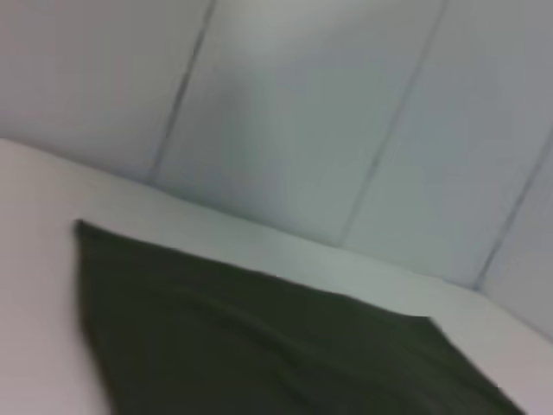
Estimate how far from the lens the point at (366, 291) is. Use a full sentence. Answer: The distance from the camera to the point at (366, 291) is 84.9 centimetres.
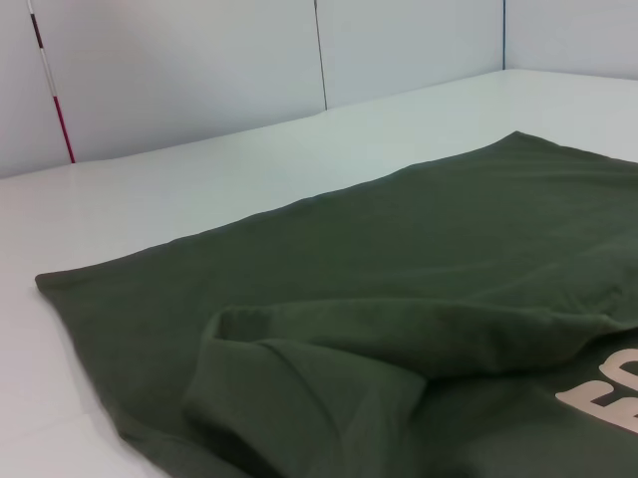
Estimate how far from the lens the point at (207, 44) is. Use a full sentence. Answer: The distance from the camera to the point at (207, 44) is 87.3 centimetres.
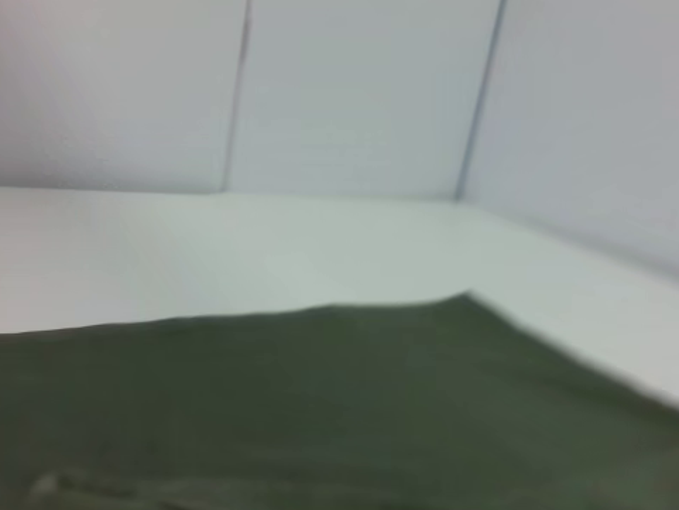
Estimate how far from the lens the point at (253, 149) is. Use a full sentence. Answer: The distance from the camera to the point at (253, 149) is 104.3 centimetres.
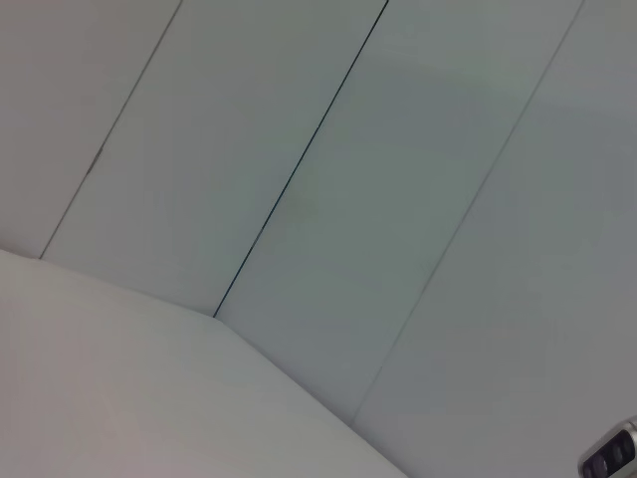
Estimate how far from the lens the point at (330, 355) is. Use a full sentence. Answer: The distance from the camera to the point at (330, 355) is 107.9 centimetres.
